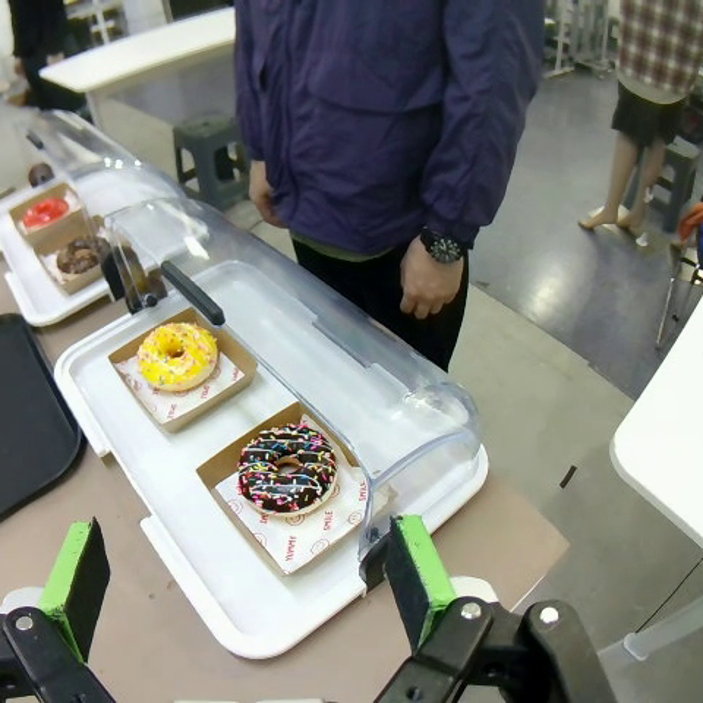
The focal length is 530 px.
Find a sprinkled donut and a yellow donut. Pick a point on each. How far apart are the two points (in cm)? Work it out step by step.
Sprinkled donut: at (287, 472), depth ≈ 48.4 cm
Yellow donut: at (177, 355), depth ≈ 62.8 cm
Offset in the image plane ≈ 17.0 cm
Depth offset = 62.8 − 48.4 = 14.4 cm
Straight-line distance = √(offset in the image plane² + depth offset²) = √(17.0² + 14.4²) = 22.3 cm
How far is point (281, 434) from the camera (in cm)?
51.1
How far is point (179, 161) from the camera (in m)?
2.512
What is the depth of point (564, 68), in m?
3.575
